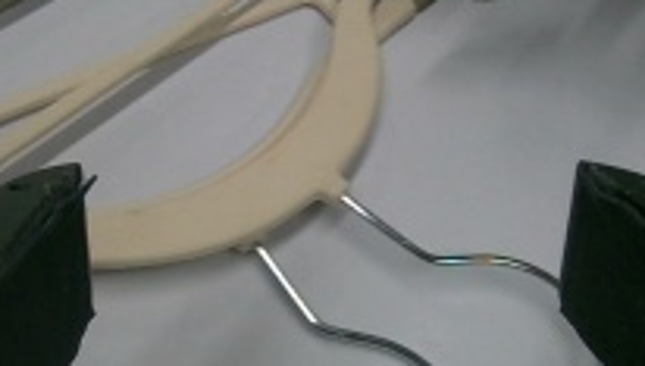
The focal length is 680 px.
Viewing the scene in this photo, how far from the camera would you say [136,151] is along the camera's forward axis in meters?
0.184

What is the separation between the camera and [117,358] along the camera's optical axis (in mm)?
151

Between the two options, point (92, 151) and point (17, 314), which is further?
point (92, 151)

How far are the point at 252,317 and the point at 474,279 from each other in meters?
0.059

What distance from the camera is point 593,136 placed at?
21.7 cm

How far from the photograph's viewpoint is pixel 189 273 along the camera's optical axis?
0.166 meters

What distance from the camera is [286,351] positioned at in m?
0.159

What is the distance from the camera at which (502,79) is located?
22.6 cm

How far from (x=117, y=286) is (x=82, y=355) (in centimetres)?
1.8

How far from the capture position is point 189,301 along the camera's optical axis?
0.162 meters

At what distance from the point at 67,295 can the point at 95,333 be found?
2.80 inches

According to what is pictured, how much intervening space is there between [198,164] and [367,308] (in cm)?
6.0

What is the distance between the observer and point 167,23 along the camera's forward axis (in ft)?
0.705

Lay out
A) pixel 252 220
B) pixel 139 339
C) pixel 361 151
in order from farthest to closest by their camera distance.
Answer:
1. pixel 361 151
2. pixel 252 220
3. pixel 139 339

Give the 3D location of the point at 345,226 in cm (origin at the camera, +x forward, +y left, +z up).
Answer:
(18.2, -0.6, -1.2)

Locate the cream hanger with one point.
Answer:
(283, 179)

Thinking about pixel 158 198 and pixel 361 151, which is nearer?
pixel 158 198

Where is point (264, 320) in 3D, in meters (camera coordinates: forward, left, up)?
(0.163, 0.014, -0.033)
